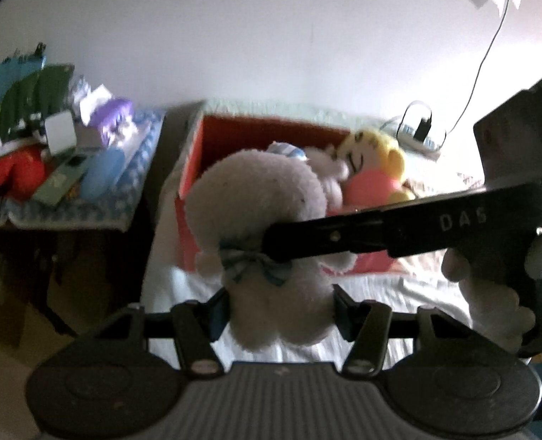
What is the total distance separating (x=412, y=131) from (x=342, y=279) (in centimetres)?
63.5

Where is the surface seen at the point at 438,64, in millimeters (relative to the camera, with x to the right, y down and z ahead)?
(550, -529, 637)

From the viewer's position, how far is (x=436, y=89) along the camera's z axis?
27.97 inches

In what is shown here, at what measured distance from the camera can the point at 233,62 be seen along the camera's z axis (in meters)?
0.642

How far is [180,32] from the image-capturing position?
550mm

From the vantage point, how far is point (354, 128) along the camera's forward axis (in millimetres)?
732

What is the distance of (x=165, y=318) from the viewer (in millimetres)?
89

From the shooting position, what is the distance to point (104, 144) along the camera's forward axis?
1.610 ft

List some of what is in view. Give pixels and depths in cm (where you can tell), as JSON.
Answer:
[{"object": "pale bedsheet", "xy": [400, 295], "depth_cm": 35.2}, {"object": "side table", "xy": [81, 216], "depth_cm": 37.0}, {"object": "red box", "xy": [191, 174]}, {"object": "white plush rabbit", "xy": [255, 190], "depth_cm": 11.0}, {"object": "yellow-and-pink doll", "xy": [375, 167], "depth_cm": 33.1}]

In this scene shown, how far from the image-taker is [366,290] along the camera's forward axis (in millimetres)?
350

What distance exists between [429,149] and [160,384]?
86.0cm

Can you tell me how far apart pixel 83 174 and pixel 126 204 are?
0.131 metres

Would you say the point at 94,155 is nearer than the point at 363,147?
No

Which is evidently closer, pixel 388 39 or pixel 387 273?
pixel 387 273

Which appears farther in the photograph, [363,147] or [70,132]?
[70,132]

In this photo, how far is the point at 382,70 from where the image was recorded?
0.674 meters

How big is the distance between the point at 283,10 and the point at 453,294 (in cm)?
76.4

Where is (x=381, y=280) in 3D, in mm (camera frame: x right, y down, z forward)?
(165, 91, 364)
